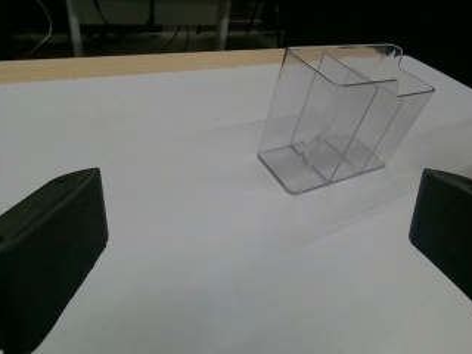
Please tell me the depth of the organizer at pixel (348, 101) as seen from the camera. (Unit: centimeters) 21.5 centimeters
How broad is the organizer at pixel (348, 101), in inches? 5.2 inches
